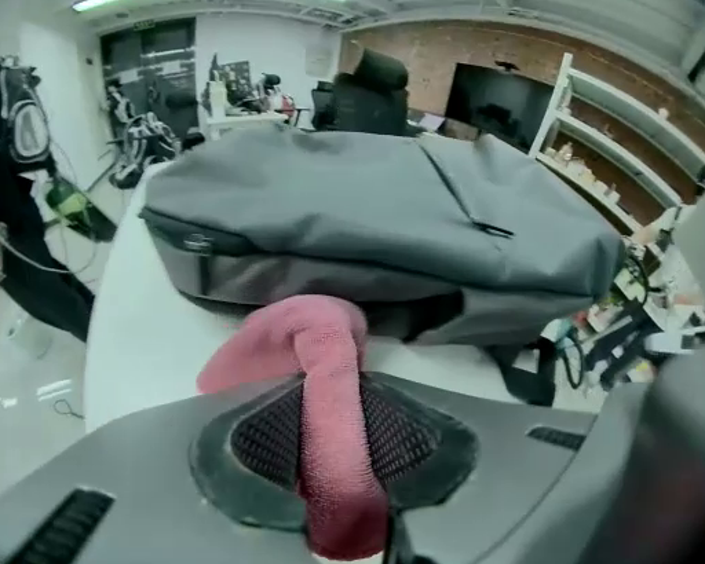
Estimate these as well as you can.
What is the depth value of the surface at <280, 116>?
1.33 meters
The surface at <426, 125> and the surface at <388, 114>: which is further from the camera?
The surface at <426, 125>
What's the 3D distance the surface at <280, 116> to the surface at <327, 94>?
2.20 meters
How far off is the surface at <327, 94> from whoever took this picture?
2.66 meters
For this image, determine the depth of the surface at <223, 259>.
0.14 meters
